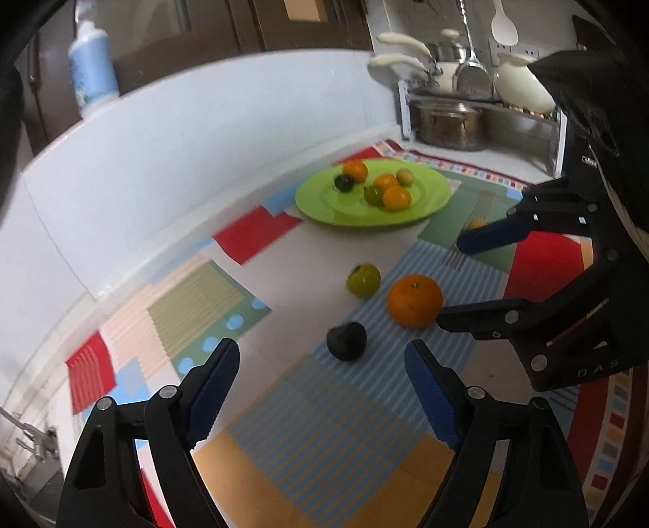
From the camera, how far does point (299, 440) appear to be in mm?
133

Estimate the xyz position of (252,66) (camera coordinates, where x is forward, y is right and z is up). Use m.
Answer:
(0.253, -0.099, 0.300)

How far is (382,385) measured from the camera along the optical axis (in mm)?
151

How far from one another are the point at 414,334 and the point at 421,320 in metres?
0.018

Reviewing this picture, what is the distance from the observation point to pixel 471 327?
10.8cm

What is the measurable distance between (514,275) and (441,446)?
17.3cm

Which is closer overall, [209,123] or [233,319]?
[233,319]

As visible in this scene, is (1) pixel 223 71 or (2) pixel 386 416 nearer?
(2) pixel 386 416

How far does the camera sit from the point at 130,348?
0.691 feet

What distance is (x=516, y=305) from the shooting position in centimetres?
8.5

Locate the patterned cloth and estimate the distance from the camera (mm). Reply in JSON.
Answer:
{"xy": [308, 439], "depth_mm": 132}

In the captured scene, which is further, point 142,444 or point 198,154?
point 198,154

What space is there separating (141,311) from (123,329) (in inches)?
1.37

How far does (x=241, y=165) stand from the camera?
32.1 cm

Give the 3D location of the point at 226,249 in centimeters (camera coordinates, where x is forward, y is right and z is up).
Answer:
(30.3, -12.1, 3.3)

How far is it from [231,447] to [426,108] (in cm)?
64.7

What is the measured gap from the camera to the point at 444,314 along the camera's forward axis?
119 millimetres

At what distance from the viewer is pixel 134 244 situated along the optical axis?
0.252 m

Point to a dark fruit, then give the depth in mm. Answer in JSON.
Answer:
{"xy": [347, 341], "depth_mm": 158}

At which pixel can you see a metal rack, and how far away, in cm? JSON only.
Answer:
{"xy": [502, 108], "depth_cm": 32.1}
